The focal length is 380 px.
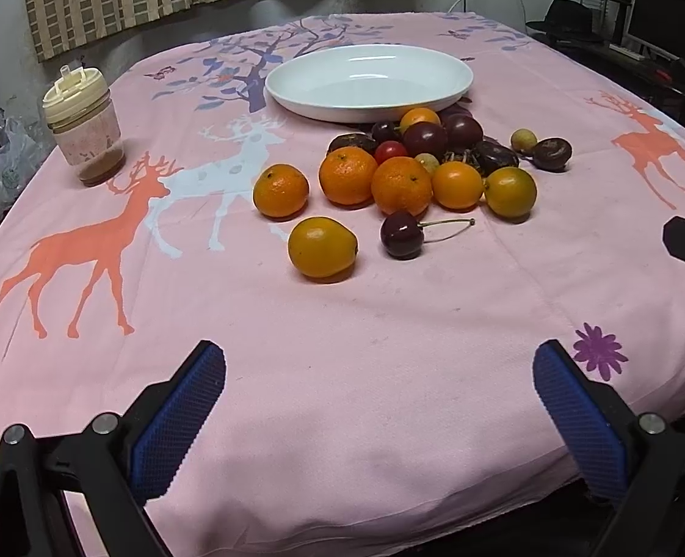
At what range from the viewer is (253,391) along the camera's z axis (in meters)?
0.174

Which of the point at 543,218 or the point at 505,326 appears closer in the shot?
the point at 505,326

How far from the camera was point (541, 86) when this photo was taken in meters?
0.425

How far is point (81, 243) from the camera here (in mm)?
281

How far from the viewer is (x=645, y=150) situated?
0.988 feet

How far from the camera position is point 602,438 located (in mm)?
63

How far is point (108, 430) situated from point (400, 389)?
0.415 ft

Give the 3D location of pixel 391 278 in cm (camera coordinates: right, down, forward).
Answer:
(2.9, 0.0, 22.8)

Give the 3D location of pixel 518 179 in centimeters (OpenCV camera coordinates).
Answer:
(12.3, -6.8, 23.5)

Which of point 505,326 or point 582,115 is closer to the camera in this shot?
point 505,326

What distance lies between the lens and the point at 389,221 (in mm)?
234

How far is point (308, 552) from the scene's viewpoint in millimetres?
143

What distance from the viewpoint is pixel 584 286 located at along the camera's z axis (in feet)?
0.632

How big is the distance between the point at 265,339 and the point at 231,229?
0.110m

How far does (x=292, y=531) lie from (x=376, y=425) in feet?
0.205

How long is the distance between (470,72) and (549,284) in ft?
1.039

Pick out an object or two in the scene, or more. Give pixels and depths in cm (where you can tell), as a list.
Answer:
- stem (460,220): 23.8 cm
- monitor (671,19)
- cream lid (75,97): 27.9 cm
- small red tomato (391,151)
- pink deer-print tablecloth (384,315): 20.0 cm
- empty white oval plate (323,95)

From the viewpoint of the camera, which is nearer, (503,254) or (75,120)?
(503,254)
